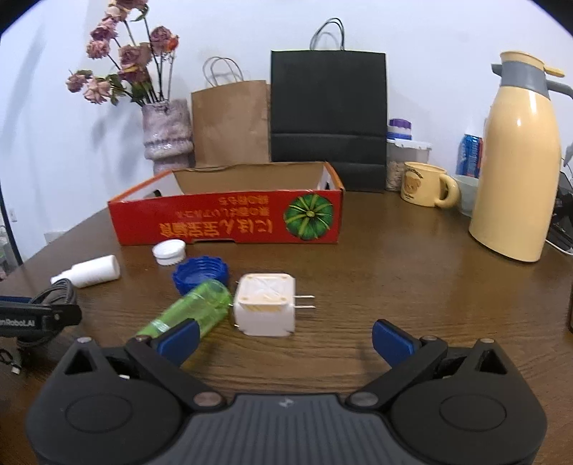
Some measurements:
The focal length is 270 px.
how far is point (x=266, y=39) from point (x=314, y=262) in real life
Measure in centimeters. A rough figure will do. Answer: ~60 cm
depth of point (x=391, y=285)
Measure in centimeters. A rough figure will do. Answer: I'd estimate 25 cm.
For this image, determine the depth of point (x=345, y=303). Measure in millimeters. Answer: The depth is 228 mm.
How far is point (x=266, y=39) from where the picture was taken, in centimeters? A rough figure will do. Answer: It's roughly 50 cm from the lens.
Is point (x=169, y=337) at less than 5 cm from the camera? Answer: no
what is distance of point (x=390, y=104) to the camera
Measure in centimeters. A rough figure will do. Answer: It's roughly 55 cm from the lens.
